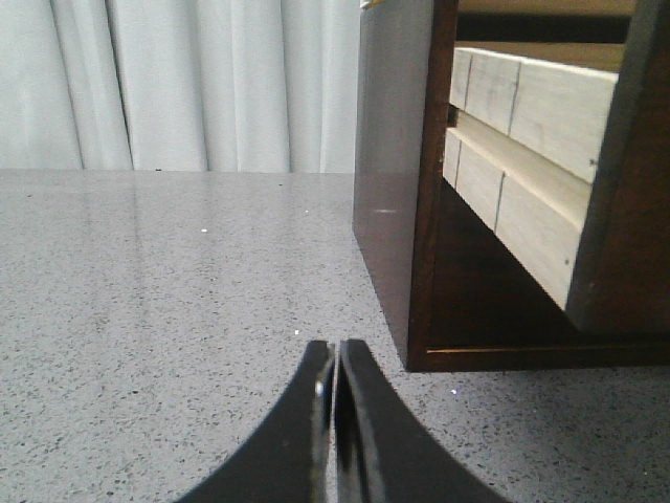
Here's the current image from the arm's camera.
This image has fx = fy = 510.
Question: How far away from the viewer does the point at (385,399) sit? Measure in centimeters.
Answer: 8.6 centimeters

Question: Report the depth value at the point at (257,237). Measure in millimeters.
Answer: 504 millimeters

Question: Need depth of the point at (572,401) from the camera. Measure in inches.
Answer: 10.9 inches

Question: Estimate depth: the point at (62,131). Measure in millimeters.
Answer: 728 millimeters

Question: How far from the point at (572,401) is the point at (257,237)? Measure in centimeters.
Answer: 31.6 centimeters

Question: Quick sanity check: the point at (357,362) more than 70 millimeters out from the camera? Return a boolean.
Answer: true

